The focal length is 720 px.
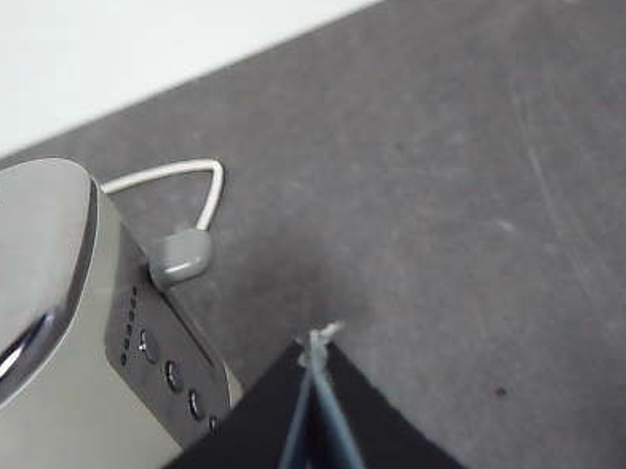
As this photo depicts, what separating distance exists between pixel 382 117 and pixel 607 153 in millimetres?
193

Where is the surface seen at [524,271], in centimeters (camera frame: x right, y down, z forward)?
(12.3, 2.2, 41.7)

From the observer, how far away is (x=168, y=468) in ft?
0.278

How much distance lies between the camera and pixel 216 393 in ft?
1.147

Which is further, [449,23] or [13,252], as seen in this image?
[449,23]

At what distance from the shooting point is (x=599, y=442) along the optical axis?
327mm

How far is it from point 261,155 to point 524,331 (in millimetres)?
308

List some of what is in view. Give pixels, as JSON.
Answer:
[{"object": "white power cable", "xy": [176, 168]}]

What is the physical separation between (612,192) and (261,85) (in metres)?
0.391

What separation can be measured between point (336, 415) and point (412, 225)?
0.388 m

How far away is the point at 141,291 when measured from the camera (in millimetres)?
306

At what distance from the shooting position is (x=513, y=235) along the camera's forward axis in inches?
17.34

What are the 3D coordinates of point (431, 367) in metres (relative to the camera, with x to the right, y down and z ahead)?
(0.065, 0.072, 0.392)

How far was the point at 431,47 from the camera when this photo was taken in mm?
653

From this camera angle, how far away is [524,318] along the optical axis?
393 millimetres

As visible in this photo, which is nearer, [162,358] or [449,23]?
[162,358]

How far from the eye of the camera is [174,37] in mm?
769
